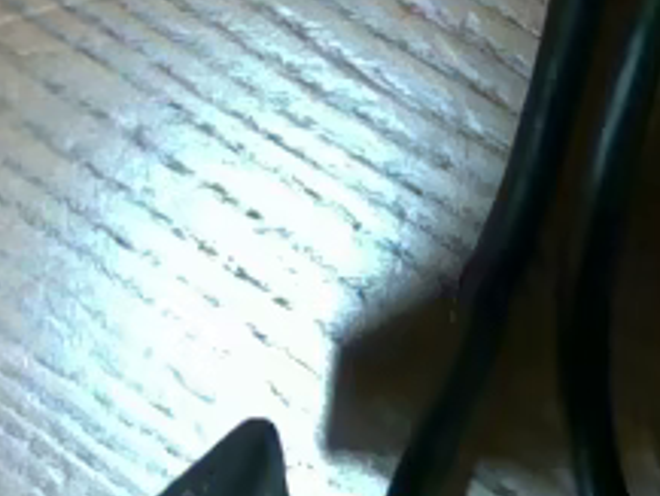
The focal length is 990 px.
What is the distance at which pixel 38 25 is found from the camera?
0.361ft

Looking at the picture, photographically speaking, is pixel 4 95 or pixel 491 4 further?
pixel 4 95

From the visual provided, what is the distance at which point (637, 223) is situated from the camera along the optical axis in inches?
3.66

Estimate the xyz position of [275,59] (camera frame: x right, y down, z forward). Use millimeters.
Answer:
(-5, -19, 102)

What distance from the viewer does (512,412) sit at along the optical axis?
4.05 inches

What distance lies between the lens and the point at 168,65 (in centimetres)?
10.6

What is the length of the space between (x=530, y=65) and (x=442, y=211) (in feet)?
0.06

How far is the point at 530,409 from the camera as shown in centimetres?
10.2

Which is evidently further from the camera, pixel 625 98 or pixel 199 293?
pixel 199 293

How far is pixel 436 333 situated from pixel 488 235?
0.040 ft

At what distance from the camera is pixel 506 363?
10.2 centimetres

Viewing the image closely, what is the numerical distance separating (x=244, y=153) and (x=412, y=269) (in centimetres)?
2.1

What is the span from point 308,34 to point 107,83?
0.92 inches

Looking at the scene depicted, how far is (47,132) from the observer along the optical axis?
0.373ft

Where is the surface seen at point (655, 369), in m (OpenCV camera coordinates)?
(0.033, 0.012, 0.096)

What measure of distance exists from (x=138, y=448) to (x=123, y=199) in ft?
0.10

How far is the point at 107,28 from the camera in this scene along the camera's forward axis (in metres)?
0.11

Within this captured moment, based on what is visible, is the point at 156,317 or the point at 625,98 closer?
the point at 625,98

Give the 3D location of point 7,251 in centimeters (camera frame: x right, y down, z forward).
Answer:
(-3.5, 0.0, 11.9)

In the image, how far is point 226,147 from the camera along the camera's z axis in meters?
0.11
